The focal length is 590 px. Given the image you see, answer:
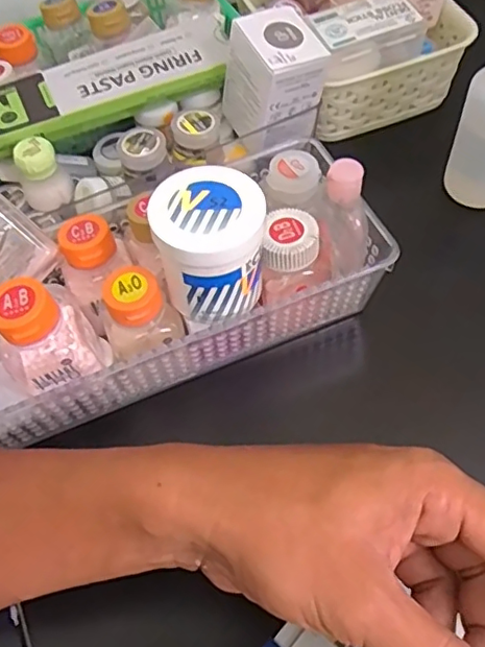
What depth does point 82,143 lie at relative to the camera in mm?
461

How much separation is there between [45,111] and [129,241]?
0.105 m

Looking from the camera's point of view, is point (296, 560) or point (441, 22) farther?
point (441, 22)

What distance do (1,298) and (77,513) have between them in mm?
108

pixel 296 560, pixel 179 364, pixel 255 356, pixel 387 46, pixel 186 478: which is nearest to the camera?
pixel 296 560

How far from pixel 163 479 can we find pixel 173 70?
28.5cm

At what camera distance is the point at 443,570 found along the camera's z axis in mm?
258

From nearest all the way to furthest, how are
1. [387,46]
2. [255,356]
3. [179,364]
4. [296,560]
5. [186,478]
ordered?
[296,560], [186,478], [179,364], [255,356], [387,46]

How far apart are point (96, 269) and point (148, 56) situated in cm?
15.8

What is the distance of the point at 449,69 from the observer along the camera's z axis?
44.4 cm

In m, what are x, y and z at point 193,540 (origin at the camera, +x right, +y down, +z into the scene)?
(-0.019, 0.083, 0.228)

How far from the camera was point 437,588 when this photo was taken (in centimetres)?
25.5

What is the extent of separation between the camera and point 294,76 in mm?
365

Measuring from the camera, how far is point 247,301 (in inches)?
12.40

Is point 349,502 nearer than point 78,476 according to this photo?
Yes

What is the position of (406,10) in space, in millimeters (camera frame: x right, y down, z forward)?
(112, -215, 408)

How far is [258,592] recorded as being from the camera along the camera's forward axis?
21.5 cm

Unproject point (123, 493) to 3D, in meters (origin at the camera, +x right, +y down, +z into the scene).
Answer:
(-0.046, 0.066, 0.230)

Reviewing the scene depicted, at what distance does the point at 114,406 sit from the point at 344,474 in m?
0.168

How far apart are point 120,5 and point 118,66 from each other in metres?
0.074

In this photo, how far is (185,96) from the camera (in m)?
0.409

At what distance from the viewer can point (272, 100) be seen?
0.372 metres

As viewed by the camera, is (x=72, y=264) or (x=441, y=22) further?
(x=441, y=22)
